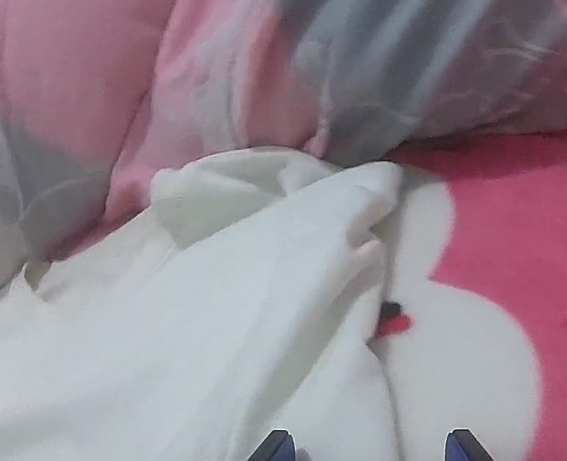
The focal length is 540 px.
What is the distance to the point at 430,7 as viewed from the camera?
0.212m

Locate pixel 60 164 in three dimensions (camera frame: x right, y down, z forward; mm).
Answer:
(-161, -51, 375)

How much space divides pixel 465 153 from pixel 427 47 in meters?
0.072

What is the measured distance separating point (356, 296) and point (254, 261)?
0.188 feet

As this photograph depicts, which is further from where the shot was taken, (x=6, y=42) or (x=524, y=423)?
(x=6, y=42)

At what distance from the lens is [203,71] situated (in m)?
0.304

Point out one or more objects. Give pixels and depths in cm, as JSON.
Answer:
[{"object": "soft white cotton garment", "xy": [119, 367], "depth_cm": 25.4}]

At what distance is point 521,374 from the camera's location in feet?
0.560

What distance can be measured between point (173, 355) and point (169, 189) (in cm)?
10.8

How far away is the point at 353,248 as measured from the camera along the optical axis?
0.229 meters

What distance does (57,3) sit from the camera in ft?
1.103

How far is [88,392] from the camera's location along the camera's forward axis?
0.253 metres

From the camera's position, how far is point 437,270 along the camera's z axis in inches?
8.97

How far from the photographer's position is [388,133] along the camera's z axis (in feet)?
0.835

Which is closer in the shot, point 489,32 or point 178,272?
point 489,32

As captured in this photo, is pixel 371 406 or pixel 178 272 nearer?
pixel 371 406

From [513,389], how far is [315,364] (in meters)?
0.073

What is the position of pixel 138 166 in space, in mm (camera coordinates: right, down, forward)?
(-101, -46, 375)
